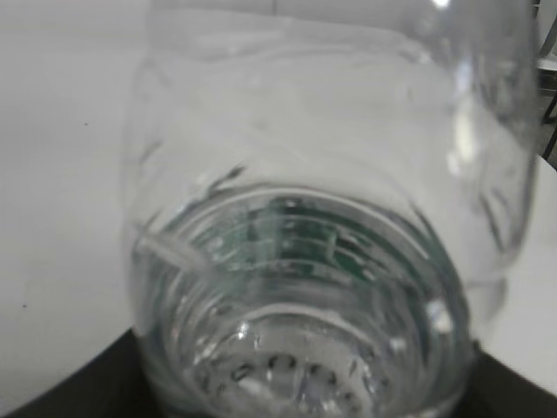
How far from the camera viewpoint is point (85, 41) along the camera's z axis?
0.34 metres

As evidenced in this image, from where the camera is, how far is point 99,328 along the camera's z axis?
147 millimetres

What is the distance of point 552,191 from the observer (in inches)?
9.45

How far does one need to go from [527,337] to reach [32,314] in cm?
17.8

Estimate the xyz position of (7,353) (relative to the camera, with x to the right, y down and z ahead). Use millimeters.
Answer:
(-86, 50, 137)

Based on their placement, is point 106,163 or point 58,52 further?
point 58,52

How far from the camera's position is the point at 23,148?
0.22 meters

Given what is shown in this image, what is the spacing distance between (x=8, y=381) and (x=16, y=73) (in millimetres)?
229

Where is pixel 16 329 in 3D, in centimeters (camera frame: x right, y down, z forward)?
(-8.7, 4.5, 14.3)

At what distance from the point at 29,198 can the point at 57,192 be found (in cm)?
1.1

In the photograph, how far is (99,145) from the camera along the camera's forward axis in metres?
0.23

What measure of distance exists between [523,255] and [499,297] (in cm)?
3.3

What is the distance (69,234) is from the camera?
0.18m

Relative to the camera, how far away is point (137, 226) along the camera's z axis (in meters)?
0.19

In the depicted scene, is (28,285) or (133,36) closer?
(28,285)

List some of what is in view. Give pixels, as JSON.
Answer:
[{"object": "bottle", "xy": [305, 262]}]

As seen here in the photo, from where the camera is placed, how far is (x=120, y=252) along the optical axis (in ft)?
0.57
